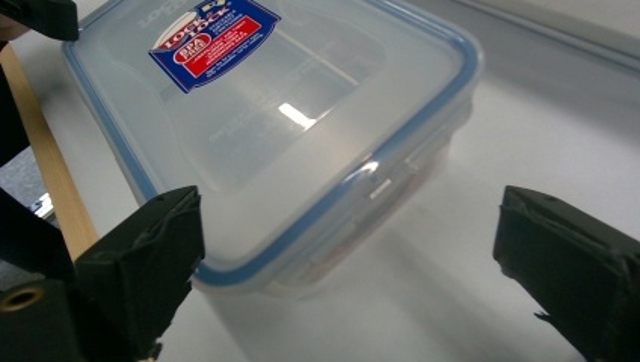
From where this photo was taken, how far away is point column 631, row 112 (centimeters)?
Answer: The camera is 15.7cm from point column 631, row 112.
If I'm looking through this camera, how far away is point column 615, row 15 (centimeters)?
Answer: Around 16.5cm.
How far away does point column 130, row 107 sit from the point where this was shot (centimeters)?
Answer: Approximately 15.1cm.
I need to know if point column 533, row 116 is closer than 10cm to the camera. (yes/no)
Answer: no
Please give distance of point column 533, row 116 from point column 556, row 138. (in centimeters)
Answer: Around 1.5cm.
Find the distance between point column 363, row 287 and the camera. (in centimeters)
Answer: The camera is 15.1cm from point column 363, row 287.
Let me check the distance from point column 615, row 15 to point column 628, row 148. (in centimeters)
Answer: I'd say 7.0cm.
